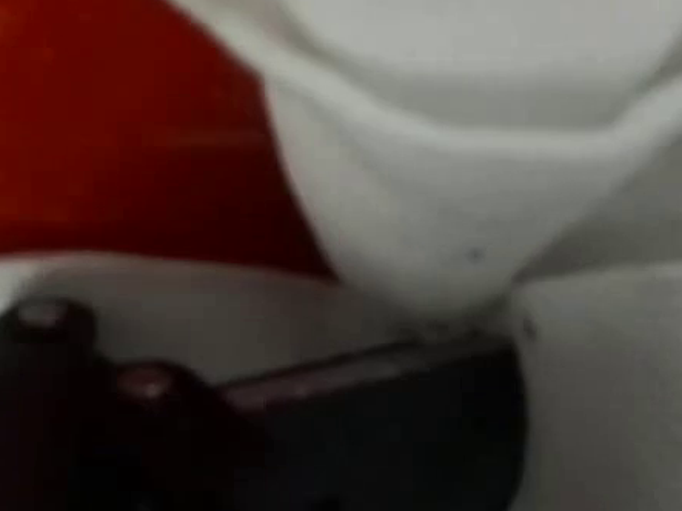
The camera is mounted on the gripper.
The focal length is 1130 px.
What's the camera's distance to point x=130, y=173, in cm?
Close to 14.1 centimetres.
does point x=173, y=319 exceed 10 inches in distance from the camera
No
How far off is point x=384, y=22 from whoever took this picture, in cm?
Looks like 12.0 centimetres.
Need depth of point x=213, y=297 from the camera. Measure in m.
Depth: 0.142 metres.
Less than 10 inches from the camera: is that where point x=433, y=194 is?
Yes
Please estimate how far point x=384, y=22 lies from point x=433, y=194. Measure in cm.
They're about 2.1 centimetres apart.
